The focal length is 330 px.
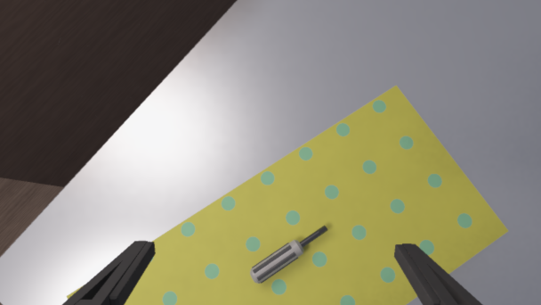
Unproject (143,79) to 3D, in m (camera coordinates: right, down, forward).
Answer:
(-0.318, -0.182, 0.830)

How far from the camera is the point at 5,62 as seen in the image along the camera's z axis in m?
0.514

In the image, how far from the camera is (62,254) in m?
0.386

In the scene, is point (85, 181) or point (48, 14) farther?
point (48, 14)

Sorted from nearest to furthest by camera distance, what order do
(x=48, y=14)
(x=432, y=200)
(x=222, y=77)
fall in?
(x=432, y=200) → (x=222, y=77) → (x=48, y=14)

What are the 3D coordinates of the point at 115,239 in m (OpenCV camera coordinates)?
(-0.182, 0.102, 0.388)

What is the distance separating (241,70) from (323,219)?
21.4 cm

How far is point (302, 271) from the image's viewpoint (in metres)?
0.375

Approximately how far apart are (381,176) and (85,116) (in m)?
0.658

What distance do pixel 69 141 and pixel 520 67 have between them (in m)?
0.848

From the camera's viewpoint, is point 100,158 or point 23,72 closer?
point 100,158

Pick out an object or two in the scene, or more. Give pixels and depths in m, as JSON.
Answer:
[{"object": "screwdriver", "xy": [282, 258], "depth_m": 0.360}]

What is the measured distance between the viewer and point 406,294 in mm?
368

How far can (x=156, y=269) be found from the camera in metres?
0.379

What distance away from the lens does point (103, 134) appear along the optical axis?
841mm

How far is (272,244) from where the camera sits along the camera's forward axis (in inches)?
15.02

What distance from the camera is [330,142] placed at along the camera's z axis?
0.404 meters

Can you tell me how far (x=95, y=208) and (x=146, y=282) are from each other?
4.22 inches
